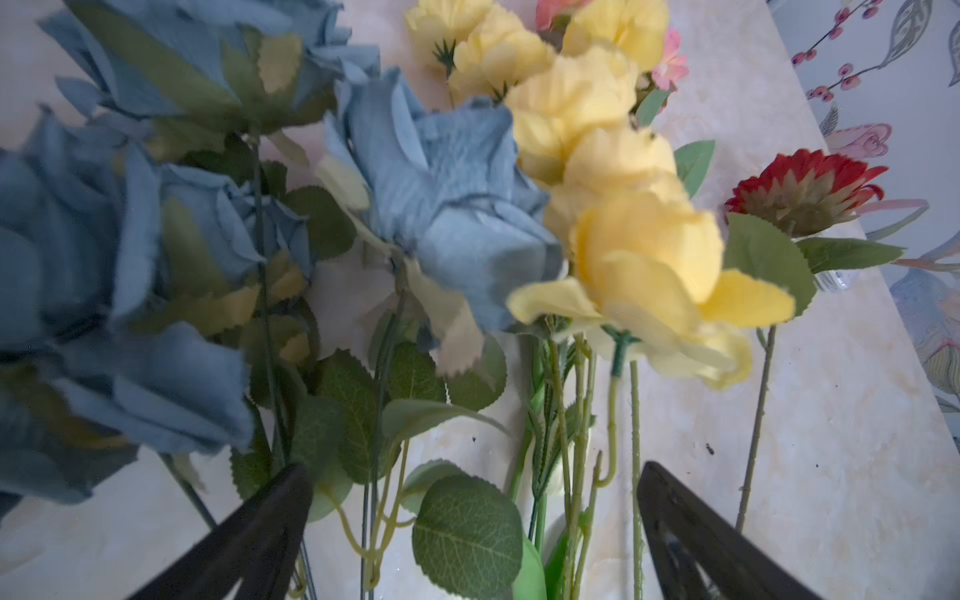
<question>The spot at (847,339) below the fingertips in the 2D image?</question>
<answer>No.</answer>
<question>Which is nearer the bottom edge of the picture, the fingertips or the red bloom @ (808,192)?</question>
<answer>The fingertips.</answer>
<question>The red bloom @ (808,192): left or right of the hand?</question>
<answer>Right.</answer>
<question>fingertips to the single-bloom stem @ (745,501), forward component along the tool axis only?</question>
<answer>10.4 cm.</answer>
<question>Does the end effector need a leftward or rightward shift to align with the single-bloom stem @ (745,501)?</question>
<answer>Right.</answer>
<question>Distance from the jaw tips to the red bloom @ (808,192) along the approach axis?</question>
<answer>22.0 cm.</answer>
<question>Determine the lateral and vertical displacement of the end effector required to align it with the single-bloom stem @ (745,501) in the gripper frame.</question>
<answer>21.2 cm to the right; 16.8 cm down.</answer>
